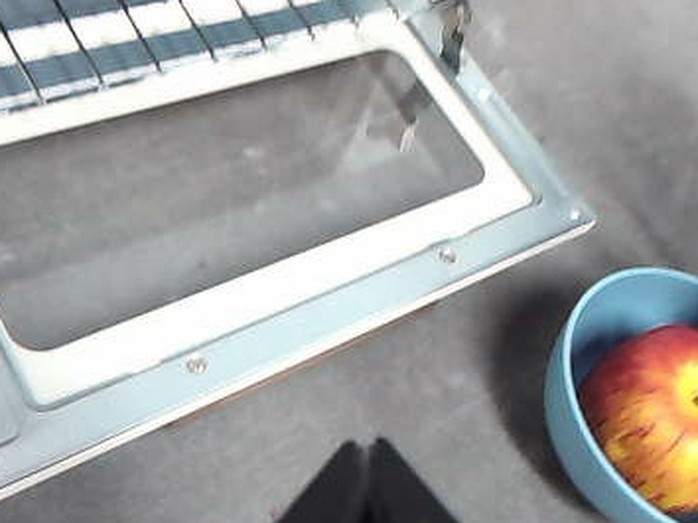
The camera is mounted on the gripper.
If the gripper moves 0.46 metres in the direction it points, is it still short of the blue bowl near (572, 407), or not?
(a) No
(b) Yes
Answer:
a
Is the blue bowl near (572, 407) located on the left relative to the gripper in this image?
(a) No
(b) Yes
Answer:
a
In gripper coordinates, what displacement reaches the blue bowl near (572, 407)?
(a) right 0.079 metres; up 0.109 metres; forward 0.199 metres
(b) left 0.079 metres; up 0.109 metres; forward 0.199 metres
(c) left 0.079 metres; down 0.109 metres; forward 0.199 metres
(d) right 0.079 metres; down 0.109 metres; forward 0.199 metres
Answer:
d
